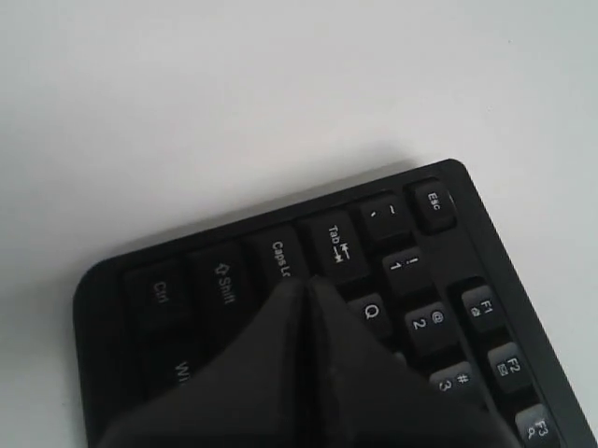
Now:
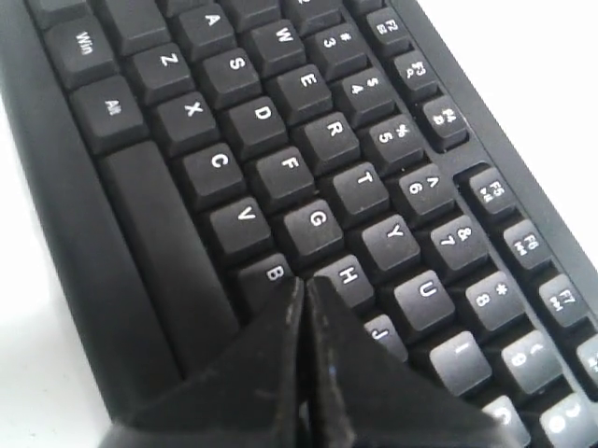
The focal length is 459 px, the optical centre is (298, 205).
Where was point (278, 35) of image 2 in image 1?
hidden
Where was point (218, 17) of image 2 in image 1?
hidden
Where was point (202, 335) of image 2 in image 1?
out of view
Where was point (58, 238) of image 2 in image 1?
out of view
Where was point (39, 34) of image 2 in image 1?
[135, 348]
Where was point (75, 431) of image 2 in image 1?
out of view
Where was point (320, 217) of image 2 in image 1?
out of view
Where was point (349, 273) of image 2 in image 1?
out of view
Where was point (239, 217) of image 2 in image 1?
out of view
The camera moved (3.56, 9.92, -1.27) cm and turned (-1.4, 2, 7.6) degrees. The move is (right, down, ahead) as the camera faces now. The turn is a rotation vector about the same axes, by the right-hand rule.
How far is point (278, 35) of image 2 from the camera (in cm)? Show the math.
Match in image 1: hidden, so can't triangulate
Depth ≈ 15.3 cm
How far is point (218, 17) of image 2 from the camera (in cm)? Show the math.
Match in image 1: hidden, so can't triangulate
Depth ≈ 15.3 cm
